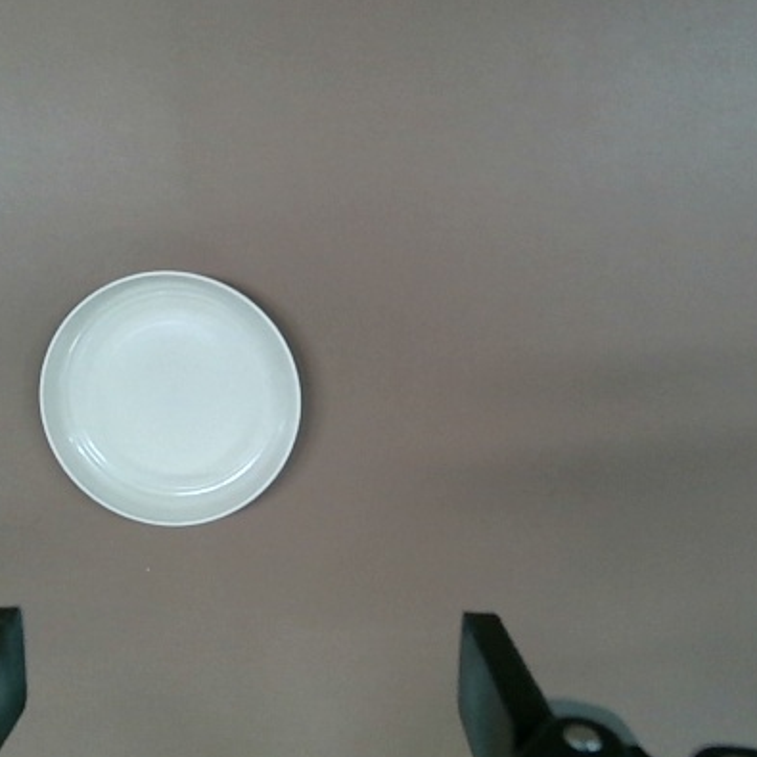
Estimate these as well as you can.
Operator: What forward advance puts the fingertips level with the beige plate at pixel (173, 401)?
Robot: 420 millimeters
Operator: My fingers vs the beige plate at pixel (173, 401): how far apart, left to right?
Robot: Left 83 millimeters
